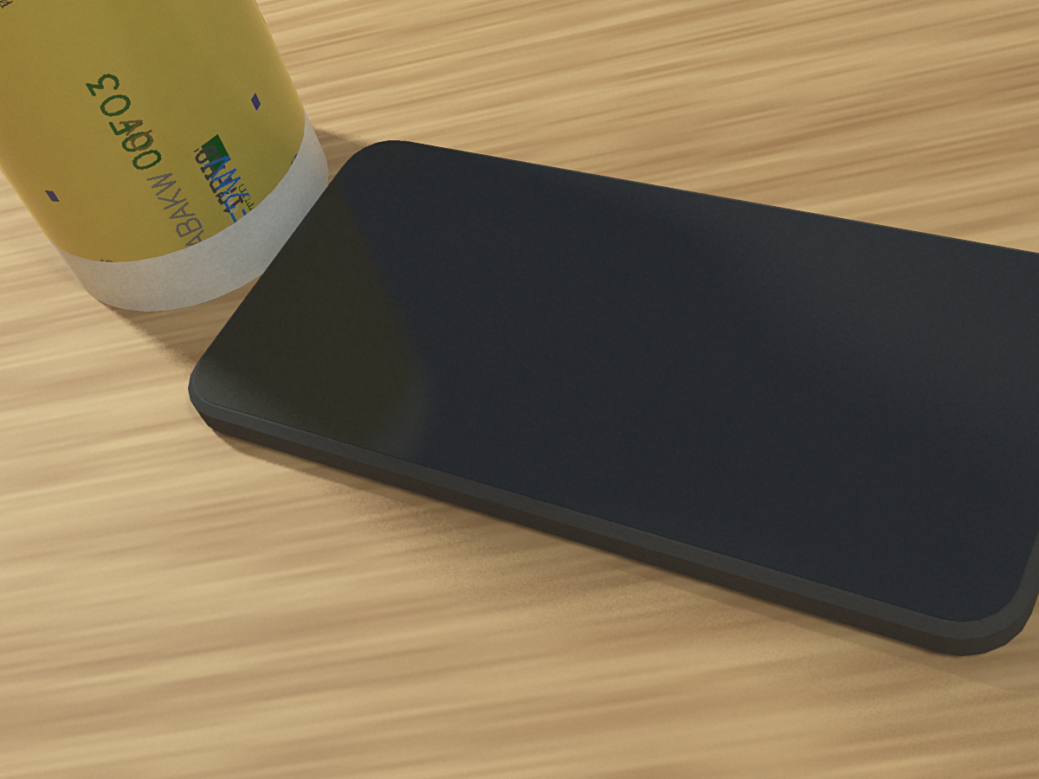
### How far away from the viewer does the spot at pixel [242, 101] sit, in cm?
Roughly 28.0 centimetres.

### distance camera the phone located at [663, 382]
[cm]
24.9 centimetres.

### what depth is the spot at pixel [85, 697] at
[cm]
The spot at pixel [85, 697] sits about 24.7 centimetres away.

